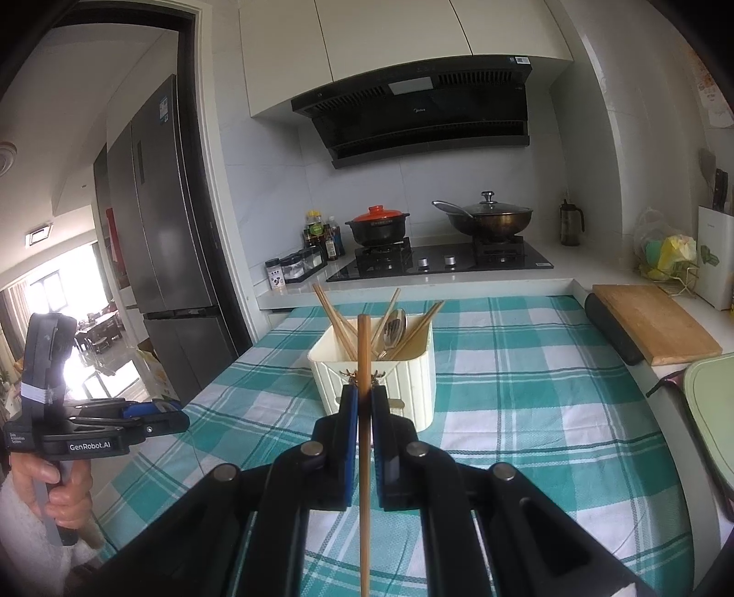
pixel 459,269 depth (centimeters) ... 82.3
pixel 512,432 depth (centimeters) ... 32.4
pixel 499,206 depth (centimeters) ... 83.0
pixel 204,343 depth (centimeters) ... 114.1
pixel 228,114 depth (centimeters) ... 76.9
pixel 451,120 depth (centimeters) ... 88.7
